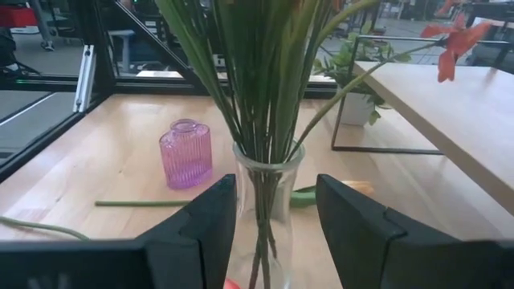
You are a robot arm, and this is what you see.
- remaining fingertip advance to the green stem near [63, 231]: 12.2 cm.
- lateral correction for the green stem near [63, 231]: Left.
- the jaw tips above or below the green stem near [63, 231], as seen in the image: Above.
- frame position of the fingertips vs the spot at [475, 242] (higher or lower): Higher.
